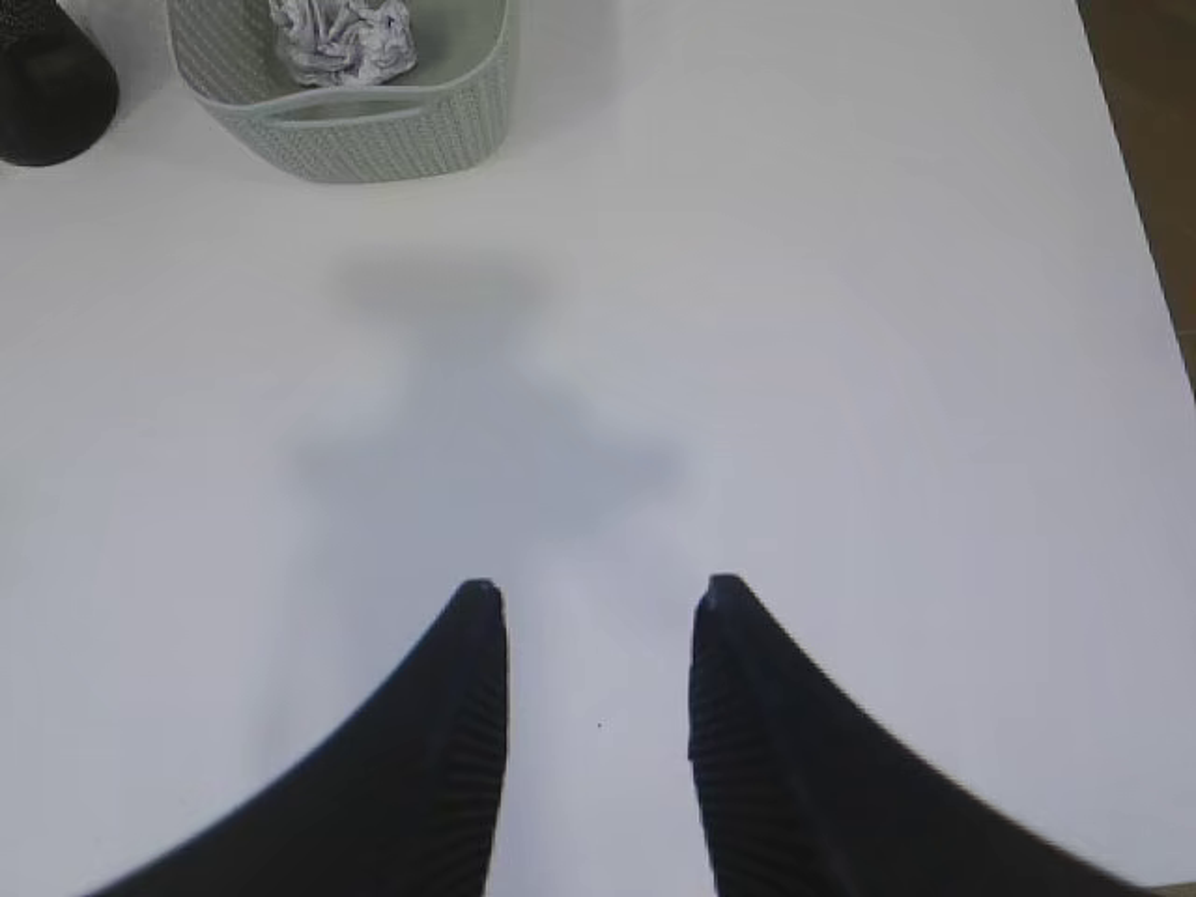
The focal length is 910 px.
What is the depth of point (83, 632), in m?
0.43
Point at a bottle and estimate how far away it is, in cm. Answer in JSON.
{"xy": [60, 94], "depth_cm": 46.1}
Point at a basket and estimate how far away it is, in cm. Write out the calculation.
Position in the image: (434, 122)
Edges: (193, 91), (509, 91)
Apparent size = 509 - 193 = 316 px
Actual size ≈ 13.8 cm
Distance = focal length × actual size / apparent size = 910 × 13.8 / 316 = 39.7 cm
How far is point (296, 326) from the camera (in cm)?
46.2
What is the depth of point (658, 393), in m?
0.44
